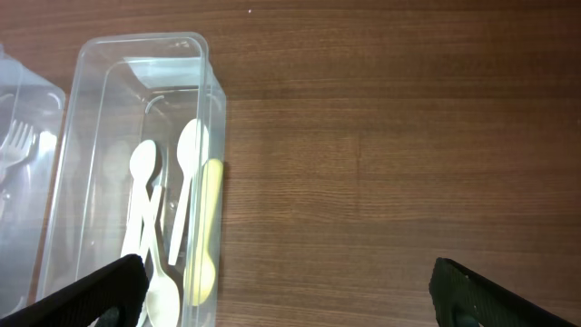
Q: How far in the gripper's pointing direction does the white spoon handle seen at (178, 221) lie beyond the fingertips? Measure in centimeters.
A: Approx. 21.0 cm
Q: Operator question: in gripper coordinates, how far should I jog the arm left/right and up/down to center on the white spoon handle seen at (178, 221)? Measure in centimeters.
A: Left by 12.9 cm, down by 13.2 cm
